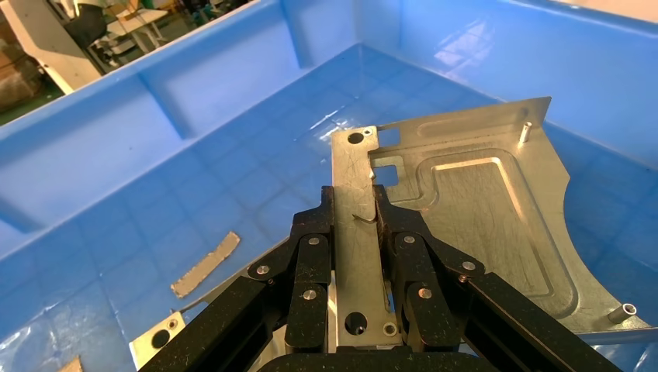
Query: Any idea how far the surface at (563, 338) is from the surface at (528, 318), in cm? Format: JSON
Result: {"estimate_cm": 0.8}
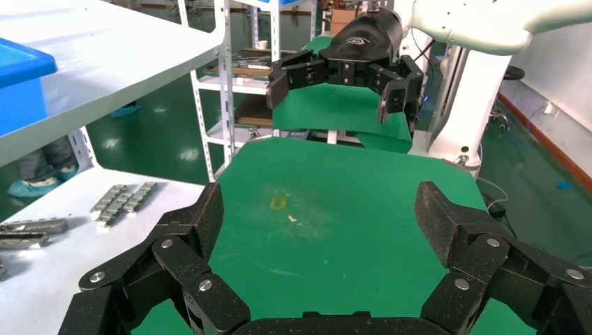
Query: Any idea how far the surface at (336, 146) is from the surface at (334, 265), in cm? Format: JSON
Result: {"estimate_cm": 42.9}
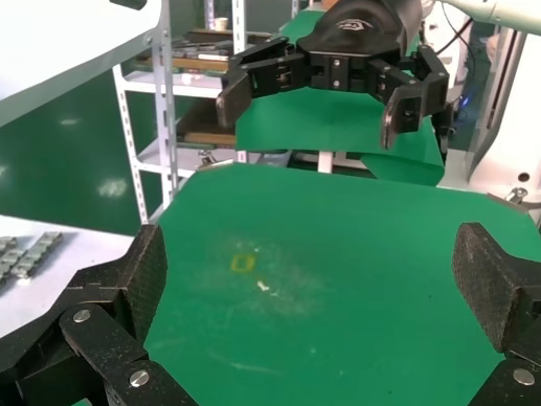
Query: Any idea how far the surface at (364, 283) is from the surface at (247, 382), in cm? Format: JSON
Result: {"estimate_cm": 23.5}
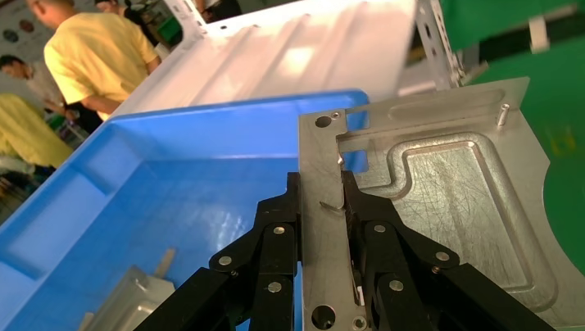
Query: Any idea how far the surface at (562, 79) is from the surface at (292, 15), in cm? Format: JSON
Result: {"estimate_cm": 52.0}
